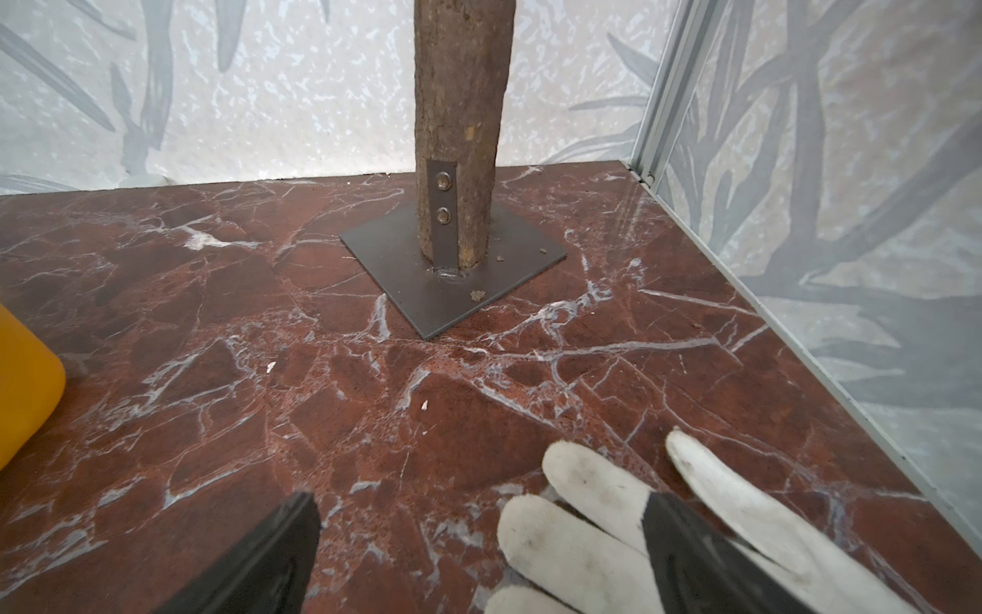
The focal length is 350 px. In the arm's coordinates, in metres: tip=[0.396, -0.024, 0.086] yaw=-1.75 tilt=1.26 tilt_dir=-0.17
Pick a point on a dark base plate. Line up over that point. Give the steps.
Dark base plate: at (431, 297)
Where the gripper would land: (480, 574)
Gap right in the image ≈ -0.039 m
Gap up in the image ≈ 0.157 m
Image right, in the arm's axes = (cos(yaw), sin(yaw)) = (cos(-1.75), sin(-1.75)) = (-0.178, -0.984)
Image up, in the arm's axes = (-sin(yaw), cos(yaw)) = (0.984, -0.178)
Move = gap right * image right + gap up * image up = -0.039 * (-0.178, -0.984) + 0.157 * (0.984, -0.178) = (0.161, 0.010) m
Target = tip + move = (0.396, -0.024) + (0.161, 0.010) = (0.557, -0.014) m
Length of the move = sqrt(0.161^2 + 0.010^2) = 0.161 m
Lined up before moving (within 0.02 m)? 0.161 >= 0.02, so no
